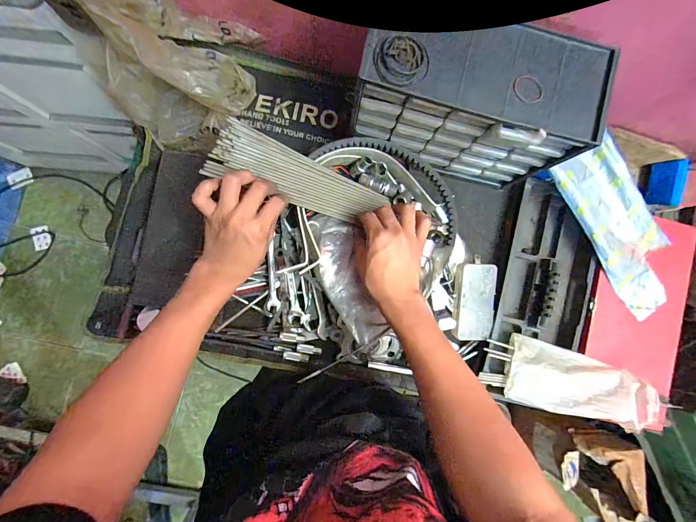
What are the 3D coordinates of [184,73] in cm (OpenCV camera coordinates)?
(-22.4, -25.8, 44.4)

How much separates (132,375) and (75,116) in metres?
0.858

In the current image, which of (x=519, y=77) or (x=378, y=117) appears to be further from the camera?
(x=378, y=117)

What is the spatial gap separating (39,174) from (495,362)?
1.565m

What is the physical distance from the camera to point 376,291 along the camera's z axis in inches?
15.95

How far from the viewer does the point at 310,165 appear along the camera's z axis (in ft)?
1.517

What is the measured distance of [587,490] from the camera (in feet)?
3.068

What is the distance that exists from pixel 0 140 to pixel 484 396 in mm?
1421

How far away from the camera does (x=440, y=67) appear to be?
1.226 feet

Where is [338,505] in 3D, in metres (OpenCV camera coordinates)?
(-0.008, 0.208, 0.274)

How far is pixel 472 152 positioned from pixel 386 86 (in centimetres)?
18.3

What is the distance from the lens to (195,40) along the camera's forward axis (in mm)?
501

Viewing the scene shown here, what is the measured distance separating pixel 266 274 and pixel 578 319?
0.548m

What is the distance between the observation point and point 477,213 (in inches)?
22.81

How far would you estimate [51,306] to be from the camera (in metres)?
1.204

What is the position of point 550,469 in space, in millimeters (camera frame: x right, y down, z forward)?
(687, 709, 1098)

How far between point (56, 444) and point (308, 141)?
0.491 m

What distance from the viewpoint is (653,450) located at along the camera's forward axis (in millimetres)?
971

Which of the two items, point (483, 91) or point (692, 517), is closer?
point (483, 91)

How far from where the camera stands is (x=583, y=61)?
15.03 inches

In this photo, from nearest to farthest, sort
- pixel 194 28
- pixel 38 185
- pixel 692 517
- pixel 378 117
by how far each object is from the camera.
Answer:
pixel 378 117 < pixel 194 28 < pixel 692 517 < pixel 38 185

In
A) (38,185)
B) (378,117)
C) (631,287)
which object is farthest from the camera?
(38,185)

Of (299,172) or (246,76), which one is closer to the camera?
(299,172)
